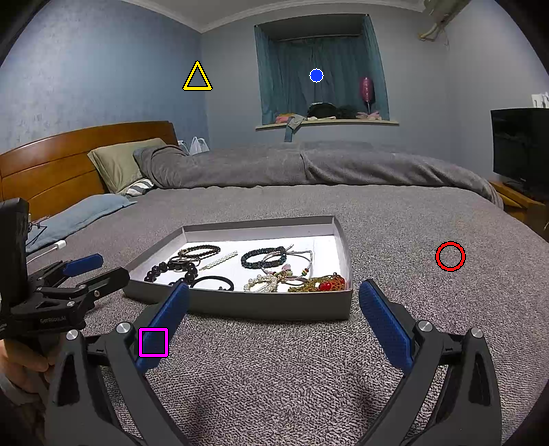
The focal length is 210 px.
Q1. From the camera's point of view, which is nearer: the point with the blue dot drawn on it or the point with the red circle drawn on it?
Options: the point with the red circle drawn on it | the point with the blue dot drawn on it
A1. the point with the red circle drawn on it

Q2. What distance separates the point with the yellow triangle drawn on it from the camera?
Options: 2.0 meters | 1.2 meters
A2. 2.0 meters

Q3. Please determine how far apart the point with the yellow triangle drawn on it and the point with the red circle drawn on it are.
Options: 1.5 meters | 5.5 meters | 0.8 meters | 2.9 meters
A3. 2.9 meters

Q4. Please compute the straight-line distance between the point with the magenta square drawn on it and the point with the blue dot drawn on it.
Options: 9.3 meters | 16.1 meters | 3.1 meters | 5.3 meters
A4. 3.1 meters

